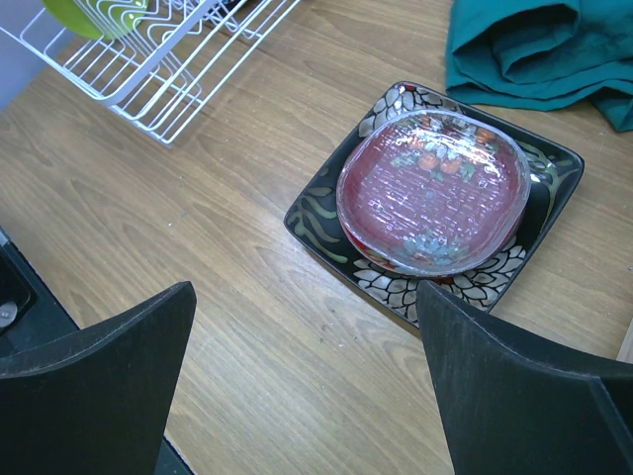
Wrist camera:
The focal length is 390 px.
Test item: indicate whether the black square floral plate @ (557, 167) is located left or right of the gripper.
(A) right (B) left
(A) right
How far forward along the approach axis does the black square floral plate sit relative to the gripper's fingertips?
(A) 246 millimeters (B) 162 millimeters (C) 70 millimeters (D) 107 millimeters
(B) 162 millimeters
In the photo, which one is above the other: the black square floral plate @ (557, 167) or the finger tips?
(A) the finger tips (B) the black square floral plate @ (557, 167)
(B) the black square floral plate @ (557, 167)
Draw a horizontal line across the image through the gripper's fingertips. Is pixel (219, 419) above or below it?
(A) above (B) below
(B) below
